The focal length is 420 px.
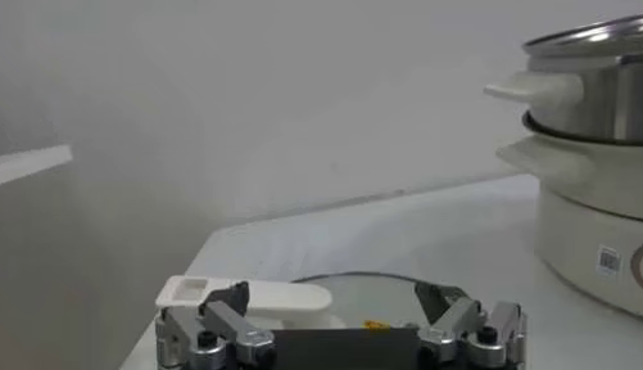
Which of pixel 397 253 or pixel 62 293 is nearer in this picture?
pixel 397 253

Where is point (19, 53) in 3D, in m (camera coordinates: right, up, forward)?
(-0.505, 0.220, 0.690)

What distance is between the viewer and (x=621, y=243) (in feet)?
1.037

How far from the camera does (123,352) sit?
863mm

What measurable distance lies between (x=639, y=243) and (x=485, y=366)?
9.11 inches

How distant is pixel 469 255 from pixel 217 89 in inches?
18.07

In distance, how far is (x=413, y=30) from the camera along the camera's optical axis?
647 mm

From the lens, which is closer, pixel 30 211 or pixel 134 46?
pixel 134 46

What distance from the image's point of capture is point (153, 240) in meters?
0.780

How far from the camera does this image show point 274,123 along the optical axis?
701mm

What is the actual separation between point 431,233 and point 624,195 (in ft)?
0.897

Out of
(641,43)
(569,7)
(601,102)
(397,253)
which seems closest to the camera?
(641,43)

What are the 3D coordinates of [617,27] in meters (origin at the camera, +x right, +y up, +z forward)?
(0.311, 0.165, 0.455)

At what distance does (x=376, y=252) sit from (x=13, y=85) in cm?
67.2

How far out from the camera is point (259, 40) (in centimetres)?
66.3

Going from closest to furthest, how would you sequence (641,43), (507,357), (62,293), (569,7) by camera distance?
(507,357) < (641,43) < (569,7) < (62,293)

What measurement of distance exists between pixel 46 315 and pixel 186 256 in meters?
0.349

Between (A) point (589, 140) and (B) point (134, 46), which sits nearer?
(A) point (589, 140)

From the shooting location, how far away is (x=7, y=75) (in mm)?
702

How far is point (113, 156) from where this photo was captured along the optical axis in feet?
2.407

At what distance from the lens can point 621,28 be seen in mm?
453

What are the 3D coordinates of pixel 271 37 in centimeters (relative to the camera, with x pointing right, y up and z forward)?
(-7.9, 22.8, 66.1)

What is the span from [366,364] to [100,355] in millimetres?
915
